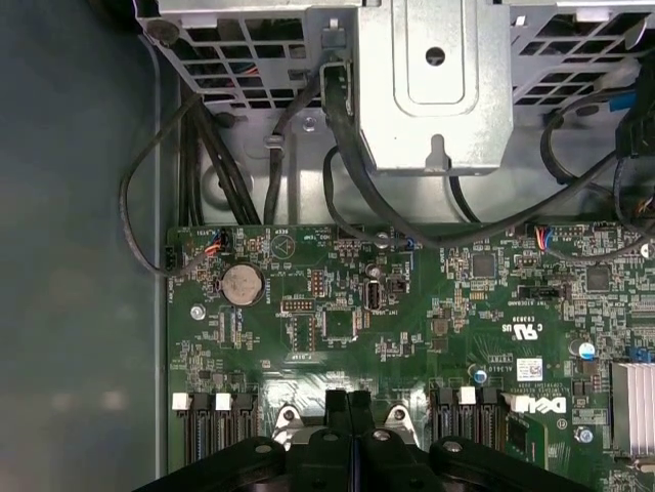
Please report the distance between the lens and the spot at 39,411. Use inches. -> 4.8 in
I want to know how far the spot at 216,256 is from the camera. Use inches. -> 8.2 in
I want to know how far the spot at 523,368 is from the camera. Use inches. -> 8.0 in
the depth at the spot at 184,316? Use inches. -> 8.2 in
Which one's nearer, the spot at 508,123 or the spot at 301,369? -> The spot at 508,123
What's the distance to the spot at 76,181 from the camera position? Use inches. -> 5.5 in
